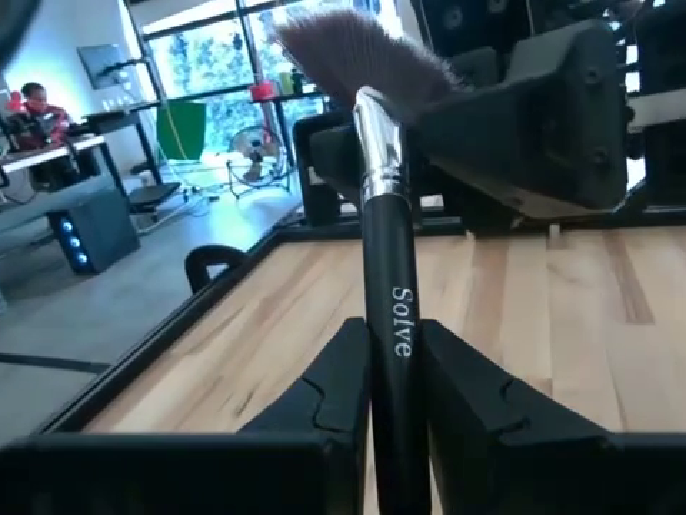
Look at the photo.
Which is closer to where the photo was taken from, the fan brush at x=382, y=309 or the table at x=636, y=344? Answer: The fan brush
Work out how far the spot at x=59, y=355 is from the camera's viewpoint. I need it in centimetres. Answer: Roughly 241.2 centimeters
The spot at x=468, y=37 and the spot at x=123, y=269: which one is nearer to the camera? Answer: The spot at x=468, y=37
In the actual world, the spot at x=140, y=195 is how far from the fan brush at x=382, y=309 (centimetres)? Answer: Roughly 443.5 centimeters
